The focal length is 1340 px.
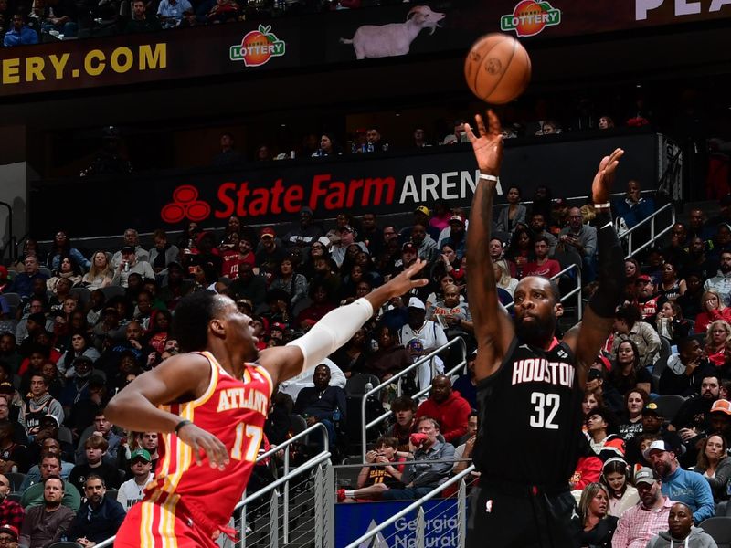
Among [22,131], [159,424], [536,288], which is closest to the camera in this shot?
[159,424]

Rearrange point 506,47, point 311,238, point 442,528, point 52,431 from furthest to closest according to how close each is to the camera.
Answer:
point 311,238 → point 52,431 → point 442,528 → point 506,47

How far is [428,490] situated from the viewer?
11.0 m

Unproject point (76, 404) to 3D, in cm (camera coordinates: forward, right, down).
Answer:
(1541, -334, 150)

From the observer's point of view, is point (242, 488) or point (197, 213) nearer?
point (242, 488)

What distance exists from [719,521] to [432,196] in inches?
424

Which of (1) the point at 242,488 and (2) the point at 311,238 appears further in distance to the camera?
(2) the point at 311,238

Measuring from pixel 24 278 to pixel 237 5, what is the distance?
217 inches

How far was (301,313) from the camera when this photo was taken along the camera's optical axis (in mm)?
16078

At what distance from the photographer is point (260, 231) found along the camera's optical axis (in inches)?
814

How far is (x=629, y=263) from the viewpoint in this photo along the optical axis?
1491cm

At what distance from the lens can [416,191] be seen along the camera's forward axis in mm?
20172

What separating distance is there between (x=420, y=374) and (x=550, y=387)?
8776mm

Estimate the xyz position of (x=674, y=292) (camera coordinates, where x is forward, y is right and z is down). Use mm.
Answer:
(14711, 3406, 206)

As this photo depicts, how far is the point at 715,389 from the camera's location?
1150 cm

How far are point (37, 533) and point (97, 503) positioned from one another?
780mm

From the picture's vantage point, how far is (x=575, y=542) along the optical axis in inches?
209

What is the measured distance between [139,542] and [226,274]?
1365 centimetres

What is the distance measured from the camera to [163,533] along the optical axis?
4.76 meters

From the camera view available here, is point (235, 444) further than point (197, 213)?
No

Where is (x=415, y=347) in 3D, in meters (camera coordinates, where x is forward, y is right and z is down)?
(14.48, 0.54, 0.80)

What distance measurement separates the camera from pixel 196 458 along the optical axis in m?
4.57

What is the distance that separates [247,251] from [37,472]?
556 cm
